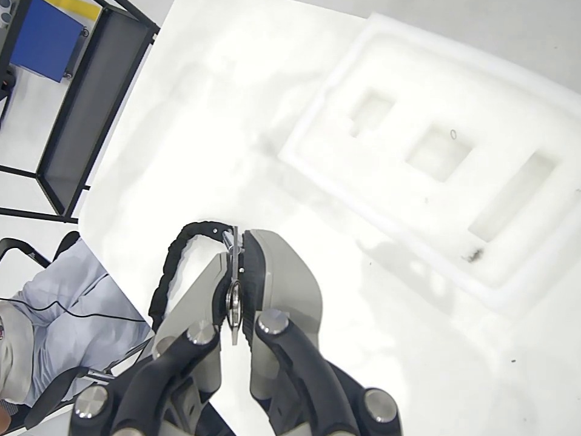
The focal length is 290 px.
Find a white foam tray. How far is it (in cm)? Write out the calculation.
Location: (469, 157)
Endpoints: (397, 240), (519, 67)
Apparent size = sqrt((519 - 397)^2 + (240 - 67)^2) = 212 px
Actual size: about 21.0 cm
Distance = focal length * actual size / apparent size = 290 * 21.0 / 212 = 28.7 cm
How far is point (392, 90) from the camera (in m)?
0.331
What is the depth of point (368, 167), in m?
0.342
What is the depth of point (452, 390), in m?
0.314
